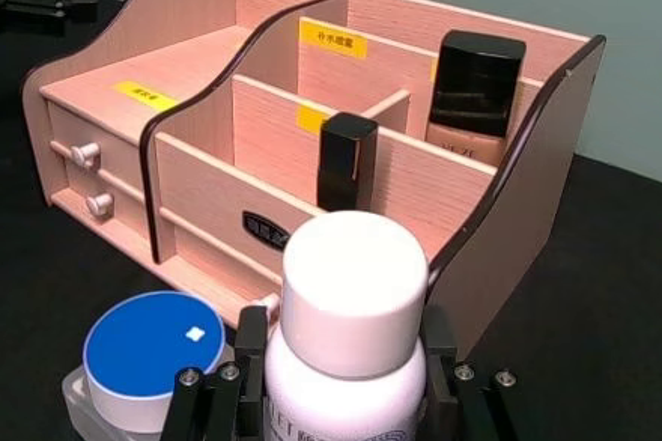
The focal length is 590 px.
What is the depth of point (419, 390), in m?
0.14
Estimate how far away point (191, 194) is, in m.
0.30
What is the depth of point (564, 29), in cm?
46.8
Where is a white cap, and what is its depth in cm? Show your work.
Pixel: (354, 265)
Edge pixels: (349, 377), (358, 212)
Span in pixels = √((358 - 349)² + (377 - 212)²) = 165 px
Real span ≈ 3.8 cm
Distance = focal length × real span / span in pixels = 590 × 3.8 / 165 = 13.6 cm
